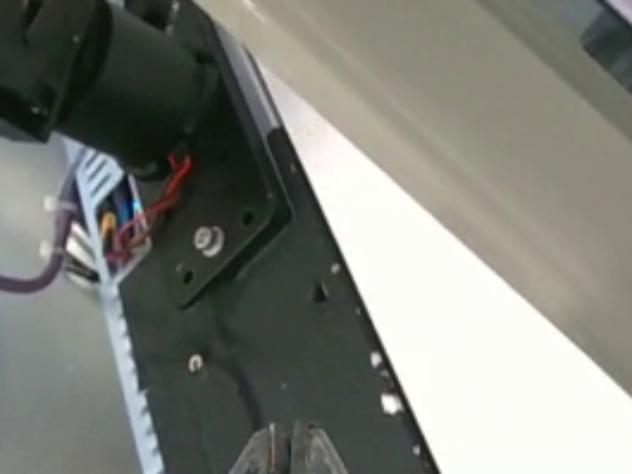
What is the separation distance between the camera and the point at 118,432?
421mm

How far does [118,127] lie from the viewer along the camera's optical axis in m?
0.419

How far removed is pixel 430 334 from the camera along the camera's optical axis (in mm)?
320

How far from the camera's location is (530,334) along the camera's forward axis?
0.293 metres

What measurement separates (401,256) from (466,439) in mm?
75

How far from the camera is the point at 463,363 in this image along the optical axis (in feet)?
1.006

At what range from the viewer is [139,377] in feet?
1.373

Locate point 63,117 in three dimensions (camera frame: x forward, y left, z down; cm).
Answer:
(40.4, 10.8, -5.0)

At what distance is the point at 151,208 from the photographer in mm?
443

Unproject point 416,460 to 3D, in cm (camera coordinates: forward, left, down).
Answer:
(30.6, -3.3, 7.5)

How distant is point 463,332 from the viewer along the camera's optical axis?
1.018ft

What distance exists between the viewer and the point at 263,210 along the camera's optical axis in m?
0.389

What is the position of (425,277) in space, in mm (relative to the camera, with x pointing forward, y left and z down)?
(329, -39, 15)

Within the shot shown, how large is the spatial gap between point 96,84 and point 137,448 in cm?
15.8

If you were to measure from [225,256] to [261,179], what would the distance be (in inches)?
1.40
